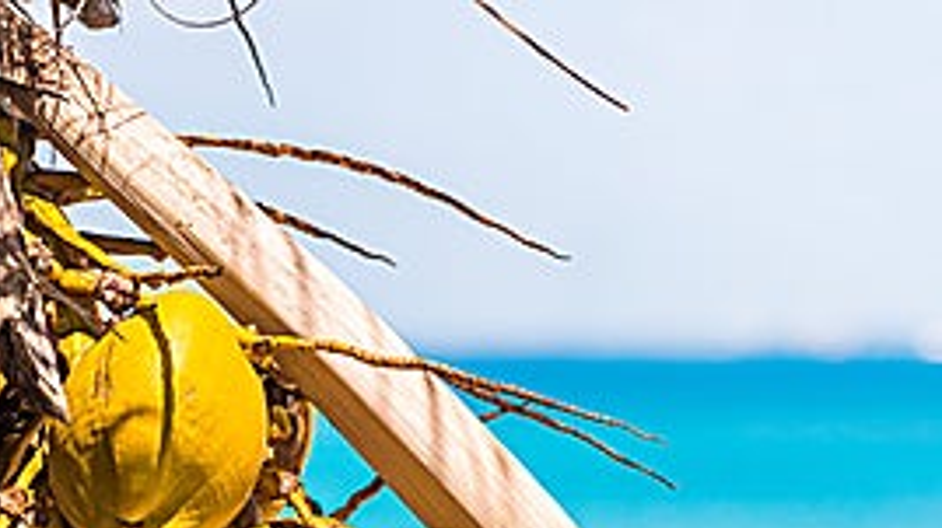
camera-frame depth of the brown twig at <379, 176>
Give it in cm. about 404 cm
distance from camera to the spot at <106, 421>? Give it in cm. about 363 cm
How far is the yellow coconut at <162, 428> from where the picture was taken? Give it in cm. about 362 cm
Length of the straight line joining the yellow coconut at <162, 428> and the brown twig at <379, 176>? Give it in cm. about 52 cm
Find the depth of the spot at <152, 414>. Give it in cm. about 362 cm
